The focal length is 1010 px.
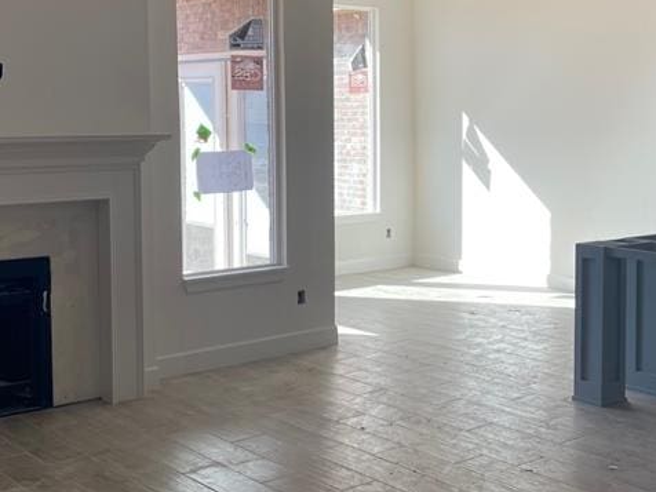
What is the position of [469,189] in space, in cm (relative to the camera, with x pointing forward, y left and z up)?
(994, -140, 56)

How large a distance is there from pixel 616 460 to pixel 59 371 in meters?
3.04

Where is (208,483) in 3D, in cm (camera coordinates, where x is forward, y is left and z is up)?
(449, 51, -103)

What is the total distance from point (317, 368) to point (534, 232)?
3579mm

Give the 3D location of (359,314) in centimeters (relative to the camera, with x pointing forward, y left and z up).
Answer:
(811, -25, -55)

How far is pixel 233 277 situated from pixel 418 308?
233 cm

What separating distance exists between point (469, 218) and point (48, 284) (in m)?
5.23

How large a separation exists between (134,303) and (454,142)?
16.4 ft

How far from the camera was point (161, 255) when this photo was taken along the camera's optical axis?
6100 millimetres

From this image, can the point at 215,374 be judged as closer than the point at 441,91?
Yes

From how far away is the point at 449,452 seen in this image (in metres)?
4.79

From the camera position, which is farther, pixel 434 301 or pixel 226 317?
pixel 434 301

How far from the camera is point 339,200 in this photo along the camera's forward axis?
33.5ft

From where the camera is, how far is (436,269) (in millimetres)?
10298

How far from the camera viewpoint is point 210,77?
633 cm

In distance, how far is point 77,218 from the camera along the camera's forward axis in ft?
18.8

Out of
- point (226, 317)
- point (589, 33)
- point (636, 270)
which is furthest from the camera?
point (589, 33)

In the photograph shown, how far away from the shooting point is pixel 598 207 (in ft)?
28.3

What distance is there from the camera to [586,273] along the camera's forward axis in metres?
5.54

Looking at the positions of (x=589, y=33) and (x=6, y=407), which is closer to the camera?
(x=6, y=407)

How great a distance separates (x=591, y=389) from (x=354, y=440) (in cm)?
141

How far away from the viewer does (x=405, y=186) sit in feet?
34.4

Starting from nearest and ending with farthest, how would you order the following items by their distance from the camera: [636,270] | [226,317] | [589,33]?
[636,270] < [226,317] < [589,33]
